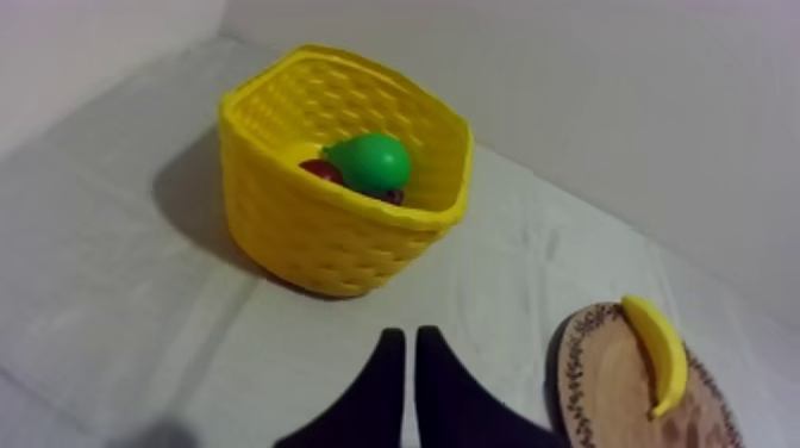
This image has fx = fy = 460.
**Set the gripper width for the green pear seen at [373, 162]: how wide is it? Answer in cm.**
6.5 centimeters

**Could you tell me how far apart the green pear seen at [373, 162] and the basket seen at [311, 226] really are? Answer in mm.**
135 millimeters

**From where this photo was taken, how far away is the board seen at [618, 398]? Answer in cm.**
37.1 centimeters

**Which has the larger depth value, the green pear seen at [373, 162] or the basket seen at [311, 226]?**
The green pear

